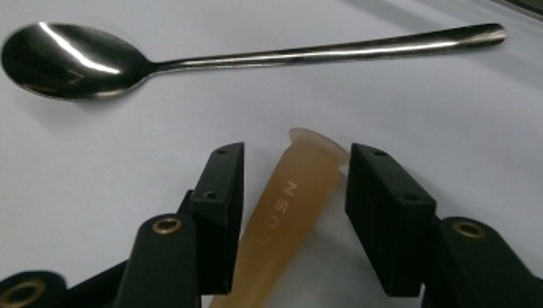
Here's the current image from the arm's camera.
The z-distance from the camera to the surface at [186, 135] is 5 inches.
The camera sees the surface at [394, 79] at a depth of 5 inches.
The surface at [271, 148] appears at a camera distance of 5 inches.
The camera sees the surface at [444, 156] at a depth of 4 inches.
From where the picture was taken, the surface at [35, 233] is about 5 inches away.
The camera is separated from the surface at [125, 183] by 5 inches.
